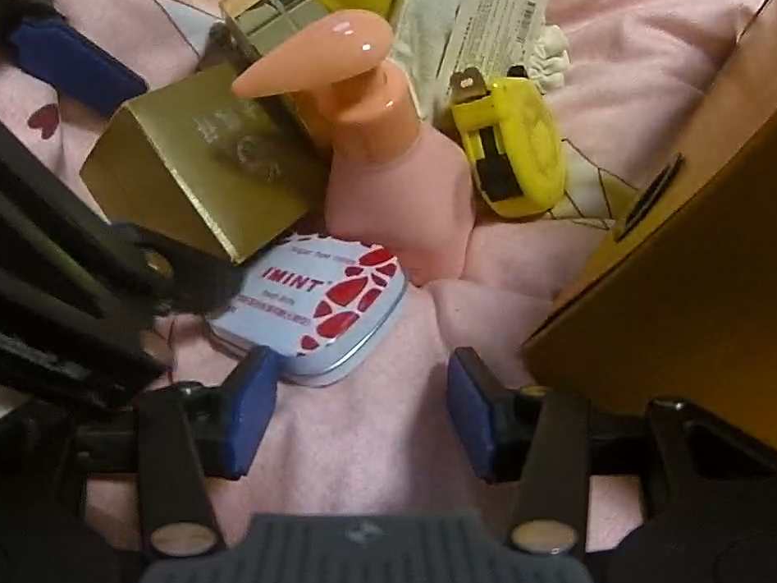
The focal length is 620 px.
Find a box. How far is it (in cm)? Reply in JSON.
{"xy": [191, 161], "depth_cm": 17.1}
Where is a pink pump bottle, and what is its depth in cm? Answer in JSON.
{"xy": [400, 183], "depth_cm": 17.8}
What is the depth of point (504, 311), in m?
0.177
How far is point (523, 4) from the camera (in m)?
0.224
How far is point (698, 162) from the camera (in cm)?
11.1
